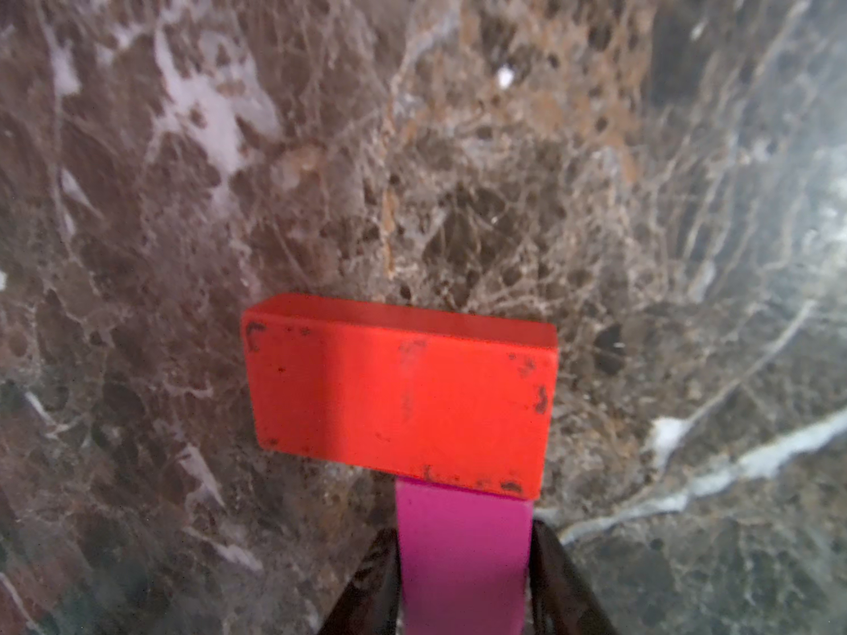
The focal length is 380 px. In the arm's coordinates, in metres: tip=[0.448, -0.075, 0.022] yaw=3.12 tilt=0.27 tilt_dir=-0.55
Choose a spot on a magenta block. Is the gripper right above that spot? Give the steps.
Magenta block: pixel (462, 584)
Going straight down, the gripper lands at: (463, 547)
Offset right in the image ≈ 0.001 m
Offset up in the image ≈ 0.000 m
Image right, in the arm's axes = (cos(yaw), sin(yaw)) = (cos(3.12), sin(3.12)) = (-1.000, 0.022)
Image up, in the arm's axes = (-sin(yaw), cos(yaw)) = (-0.022, -1.000)
Move = offset right × image right + offset up × image up = 0.001 × (-1.000, 0.022) + 0.000 × (-0.022, -1.000) = (-0.001, 0.000) m
Goal = tip + move = (0.448, -0.075) + (-0.001, 0.000) = (0.447, -0.075) m
Length of the move = √((-0.001)² + 0.000²) = 0.001 m
Lined up (within 0.02 m)? 0.001 < 0.02, so yes
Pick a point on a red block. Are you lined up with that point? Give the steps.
Red block: pixel (399, 390)
Going straight down, the gripper lands at: (463, 547)
Offset right in the image ≈ -0.011 m
Offset up in the image ≈ 0.045 m
Image right, in the arm's axes = (cos(yaw), sin(yaw)) = (cos(3.12), sin(3.12)) = (-1.000, 0.022)
Image up, in the arm's axes = (-sin(yaw), cos(yaw)) = (-0.022, -1.000)
Move = offset right × image right + offset up × image up = -0.011 × (-1.000, 0.022) + 0.045 × (-0.022, -1.000) = (0.010, -0.045) m
Goal = tip + move = (0.448, -0.075) + (0.010, -0.045) = (0.458, -0.120) m
Length of the move = √(0.010² + (-0.045)²) = 0.046 m
Lined up (within 0.02 m)? 0.046 ≥ 0.02, so no
